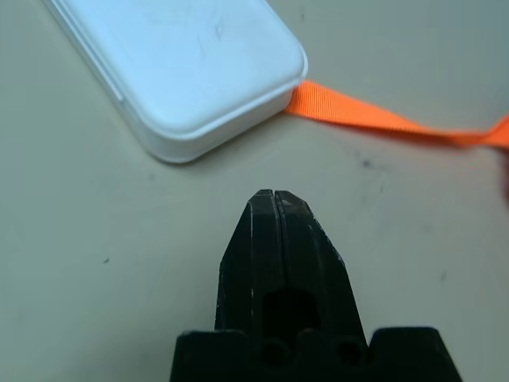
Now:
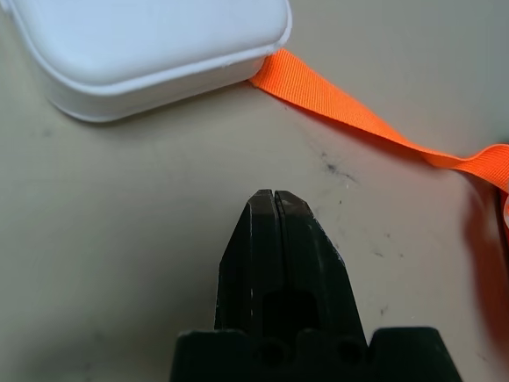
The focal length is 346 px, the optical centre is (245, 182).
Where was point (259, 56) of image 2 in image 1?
[288, 90]
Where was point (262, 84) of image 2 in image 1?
[295, 111]
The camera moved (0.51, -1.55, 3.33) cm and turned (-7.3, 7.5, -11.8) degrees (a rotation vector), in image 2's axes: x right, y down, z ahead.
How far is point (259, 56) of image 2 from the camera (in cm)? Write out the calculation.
Same point in image 1: (288, 90)
Lens distortion: small
Corrected for the turn = (288, 90) rotated by (7.3, -7.5, 11.8) degrees = (267, 49)
Shift in x = 267 - 259 = 8 px, too small to triangulate
Depth ≈ 12.4 cm
